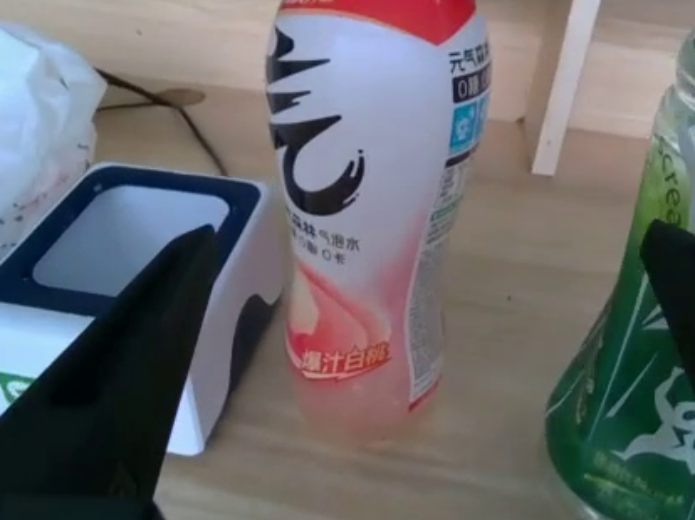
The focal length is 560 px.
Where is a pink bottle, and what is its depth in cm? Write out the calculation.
Pixel: (365, 213)
Endpoints: (284, 192), (462, 192)
Size in the image = 462 − 284 = 178 px
Physical size ≈ 5.3 cm
Distance = focal length × physical size ÷ size in the image = 560 × 5.3 ÷ 178 = 16.7 cm
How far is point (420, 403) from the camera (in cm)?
22.0
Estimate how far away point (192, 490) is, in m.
0.212
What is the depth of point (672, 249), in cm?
11.4
